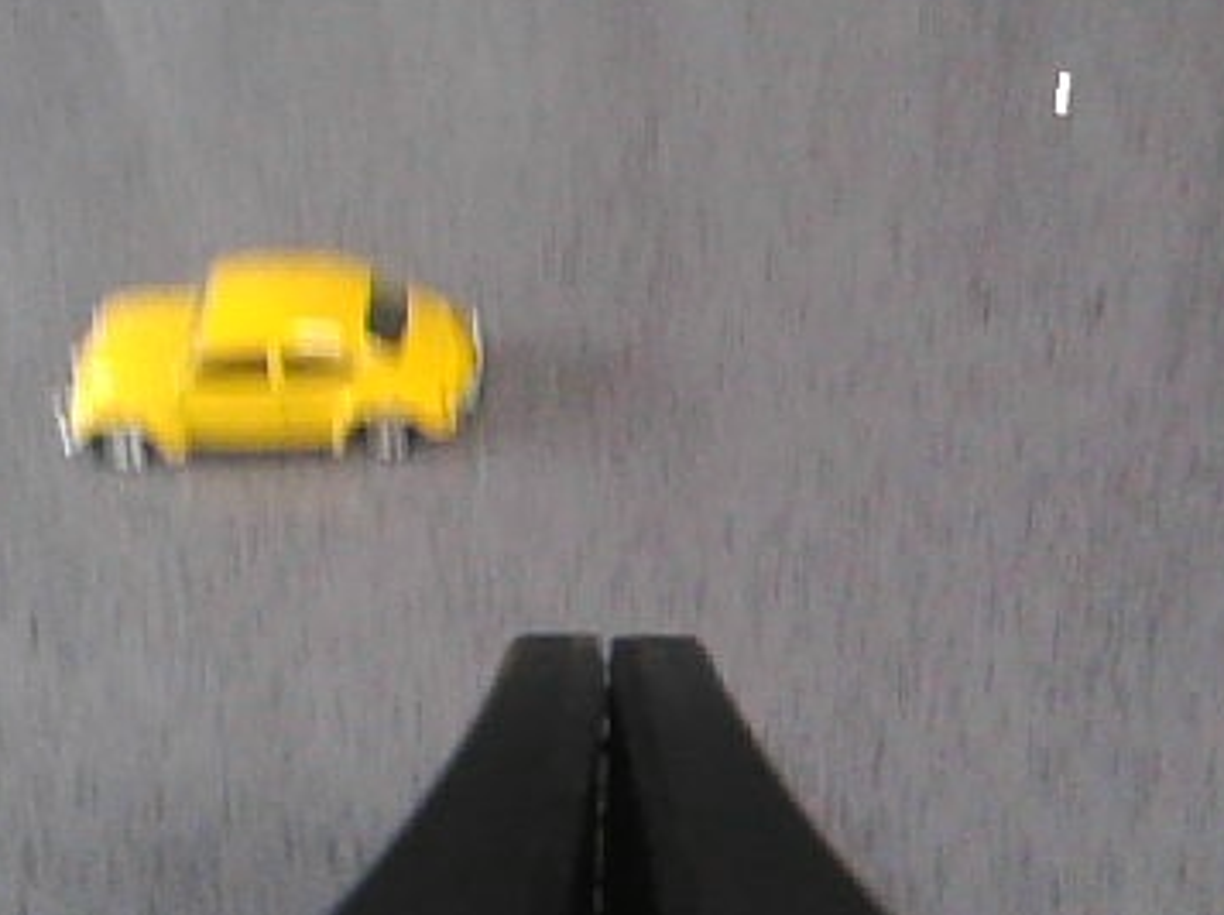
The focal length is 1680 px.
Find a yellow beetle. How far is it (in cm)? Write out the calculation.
Position in the image: (296, 347)
Edge pixels: (74, 366), (482, 349)
Apparent span = sqrt((482 - 74)^2 + (366 - 349)^2) = 408 px
Physical span ≈ 10.6 cm
Depth = focal length * physical span / apparent span = 1680 * 10.6 / 408 = 43.6 cm
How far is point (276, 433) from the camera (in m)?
0.437
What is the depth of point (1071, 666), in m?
0.387
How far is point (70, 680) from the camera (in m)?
0.396
